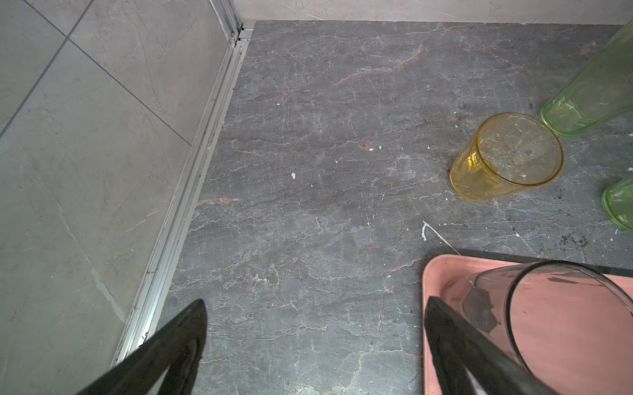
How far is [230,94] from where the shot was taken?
423 mm

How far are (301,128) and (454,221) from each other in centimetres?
26.7

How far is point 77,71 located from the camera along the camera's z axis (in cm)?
25.4

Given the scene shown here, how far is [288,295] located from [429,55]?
444mm

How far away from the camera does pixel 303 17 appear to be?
0.476 m

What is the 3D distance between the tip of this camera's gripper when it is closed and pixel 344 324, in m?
0.219

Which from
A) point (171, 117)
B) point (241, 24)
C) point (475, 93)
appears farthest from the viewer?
point (241, 24)

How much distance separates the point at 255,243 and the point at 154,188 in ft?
0.675

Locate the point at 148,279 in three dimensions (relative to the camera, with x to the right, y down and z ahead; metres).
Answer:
(-0.282, 0.145, 0.371)

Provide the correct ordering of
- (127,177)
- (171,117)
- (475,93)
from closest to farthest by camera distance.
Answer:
1. (127,177)
2. (475,93)
3. (171,117)

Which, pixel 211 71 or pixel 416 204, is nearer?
pixel 416 204

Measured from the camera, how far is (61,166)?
0.251 metres

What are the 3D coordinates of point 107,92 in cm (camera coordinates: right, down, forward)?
(-27.2, -11.6, 28.8)

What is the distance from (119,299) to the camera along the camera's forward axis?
0.339 m

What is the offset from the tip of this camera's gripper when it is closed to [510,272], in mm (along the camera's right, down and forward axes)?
(147, 9, 73)

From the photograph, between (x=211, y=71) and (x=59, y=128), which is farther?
(x=211, y=71)

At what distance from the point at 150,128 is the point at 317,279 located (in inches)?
13.49

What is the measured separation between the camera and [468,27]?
16.17 inches

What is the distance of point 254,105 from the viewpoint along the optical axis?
40.6cm

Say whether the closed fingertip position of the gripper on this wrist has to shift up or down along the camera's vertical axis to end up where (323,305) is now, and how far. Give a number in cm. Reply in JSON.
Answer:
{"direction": "down", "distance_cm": 9.3}

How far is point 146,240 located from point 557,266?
50.6 cm

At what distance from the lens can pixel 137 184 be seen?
13.64 inches

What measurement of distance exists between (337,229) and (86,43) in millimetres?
373

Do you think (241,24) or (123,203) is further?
(241,24)

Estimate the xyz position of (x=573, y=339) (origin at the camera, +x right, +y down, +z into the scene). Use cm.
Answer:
(20.3, 11.3, 17.5)

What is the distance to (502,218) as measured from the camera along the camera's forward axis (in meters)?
0.301

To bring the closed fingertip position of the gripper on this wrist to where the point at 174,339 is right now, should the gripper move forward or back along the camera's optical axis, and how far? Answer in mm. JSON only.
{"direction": "back", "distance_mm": 19}
